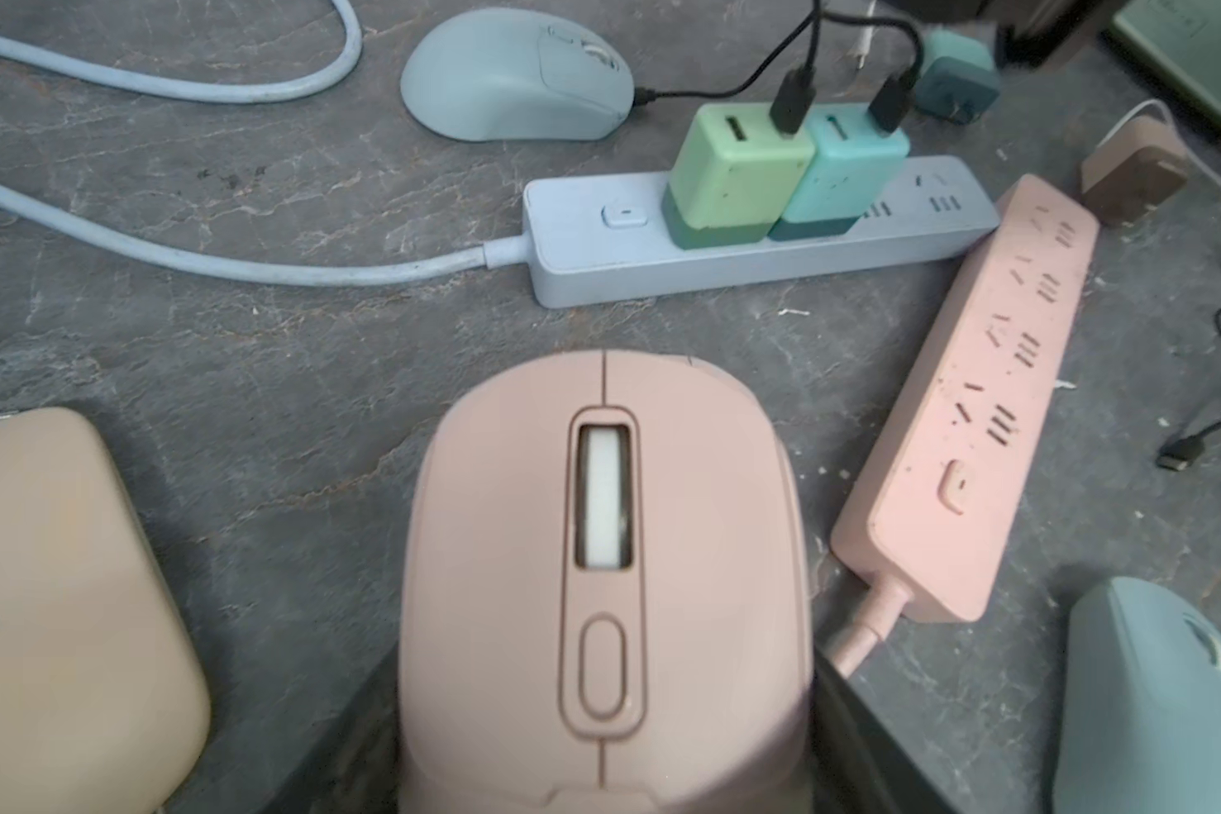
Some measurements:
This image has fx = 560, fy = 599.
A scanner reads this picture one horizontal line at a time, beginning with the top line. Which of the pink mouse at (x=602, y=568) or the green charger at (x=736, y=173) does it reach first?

the green charger

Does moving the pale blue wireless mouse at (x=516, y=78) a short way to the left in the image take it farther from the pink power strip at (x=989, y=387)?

yes

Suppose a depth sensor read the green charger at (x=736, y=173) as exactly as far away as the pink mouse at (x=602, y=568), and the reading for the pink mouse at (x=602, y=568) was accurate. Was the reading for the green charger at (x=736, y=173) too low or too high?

too low

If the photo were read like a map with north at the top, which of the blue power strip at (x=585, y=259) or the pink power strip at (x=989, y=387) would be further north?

the blue power strip

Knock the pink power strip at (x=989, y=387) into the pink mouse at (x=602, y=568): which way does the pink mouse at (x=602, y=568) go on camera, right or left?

left

